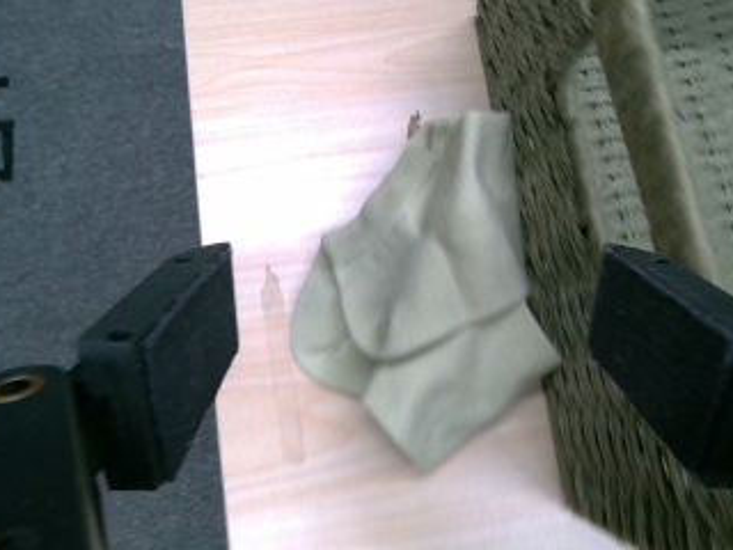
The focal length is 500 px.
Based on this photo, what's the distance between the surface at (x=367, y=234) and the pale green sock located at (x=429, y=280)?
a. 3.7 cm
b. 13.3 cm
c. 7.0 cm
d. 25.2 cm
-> a
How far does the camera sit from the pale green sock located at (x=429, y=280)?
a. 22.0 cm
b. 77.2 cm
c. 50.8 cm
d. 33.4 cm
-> a
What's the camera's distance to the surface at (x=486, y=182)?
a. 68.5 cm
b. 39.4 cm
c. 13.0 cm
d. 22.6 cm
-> d
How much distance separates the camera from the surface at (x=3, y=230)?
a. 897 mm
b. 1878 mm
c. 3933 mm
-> a
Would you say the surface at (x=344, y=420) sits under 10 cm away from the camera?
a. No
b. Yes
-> a
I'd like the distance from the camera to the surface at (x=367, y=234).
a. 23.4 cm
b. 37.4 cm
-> a
